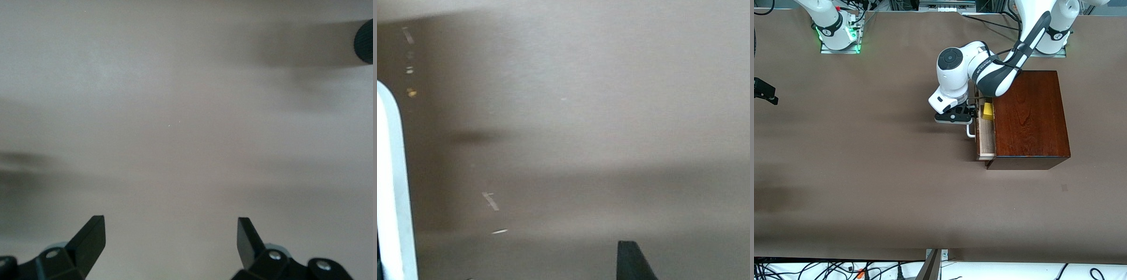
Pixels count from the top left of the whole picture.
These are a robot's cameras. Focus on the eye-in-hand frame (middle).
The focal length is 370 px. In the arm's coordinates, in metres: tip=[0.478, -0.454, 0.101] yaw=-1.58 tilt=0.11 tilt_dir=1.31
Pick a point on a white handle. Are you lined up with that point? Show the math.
White handle: pixel (386, 193)
Where the gripper would land: (535, 185)
Error right in the image ≈ -0.035 m
Error up in the image ≈ 0.037 m (measured in the arm's xy plane; from this camera angle, the point appears below the landing spot)
Image right, in the arm's axes = (cos(yaw), sin(yaw)) = (cos(-1.58), sin(-1.58)) = (-0.009, -1.000)
Image up, in the arm's axes = (-sin(yaw), cos(yaw)) = (1.000, -0.009)
Move = error right × image right + error up × image up = -0.035 × (-0.009, -1.000) + 0.037 × (1.000, -0.009) = (0.037, 0.035) m
Target = tip + move = (0.478, -0.454) + (0.037, 0.035) = (0.515, -0.419) m
Length of the move = √(0.037² + 0.035²) = 0.051 m
Lined up (within 0.02 m)? 0.051 ≥ 0.02, so no
